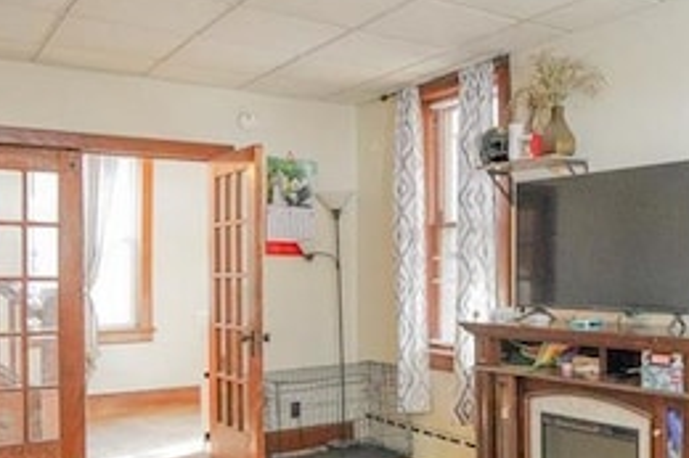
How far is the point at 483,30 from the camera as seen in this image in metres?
4.01

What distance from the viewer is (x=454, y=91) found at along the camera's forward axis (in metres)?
4.88

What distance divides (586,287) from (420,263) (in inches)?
64.0

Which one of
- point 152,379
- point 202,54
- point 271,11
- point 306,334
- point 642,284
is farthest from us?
point 152,379

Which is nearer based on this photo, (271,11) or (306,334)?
(271,11)

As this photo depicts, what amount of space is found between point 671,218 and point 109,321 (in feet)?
20.1

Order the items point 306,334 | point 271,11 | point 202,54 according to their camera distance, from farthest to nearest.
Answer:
point 306,334, point 202,54, point 271,11

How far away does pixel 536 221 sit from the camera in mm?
3867

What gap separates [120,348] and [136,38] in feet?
13.7

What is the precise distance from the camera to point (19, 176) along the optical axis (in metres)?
5.18

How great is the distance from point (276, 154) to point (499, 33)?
2.19m

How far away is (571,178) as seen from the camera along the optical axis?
366cm

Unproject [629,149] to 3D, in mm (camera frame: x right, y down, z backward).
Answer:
(1393, -391, -3635)

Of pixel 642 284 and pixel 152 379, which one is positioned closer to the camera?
pixel 642 284

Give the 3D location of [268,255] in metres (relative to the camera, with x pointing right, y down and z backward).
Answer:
(-0.48, 0.20, -5.76)

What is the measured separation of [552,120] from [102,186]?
5179mm

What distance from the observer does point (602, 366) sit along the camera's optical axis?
3.20 meters

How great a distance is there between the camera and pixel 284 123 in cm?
582

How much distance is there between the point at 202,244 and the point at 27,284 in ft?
10.5

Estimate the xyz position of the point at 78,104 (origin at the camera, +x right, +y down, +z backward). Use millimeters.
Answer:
(-1548, -743, -5262)

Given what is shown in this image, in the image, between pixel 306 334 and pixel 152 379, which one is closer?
pixel 306 334

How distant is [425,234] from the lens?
505 centimetres

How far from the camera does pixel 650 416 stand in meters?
3.00
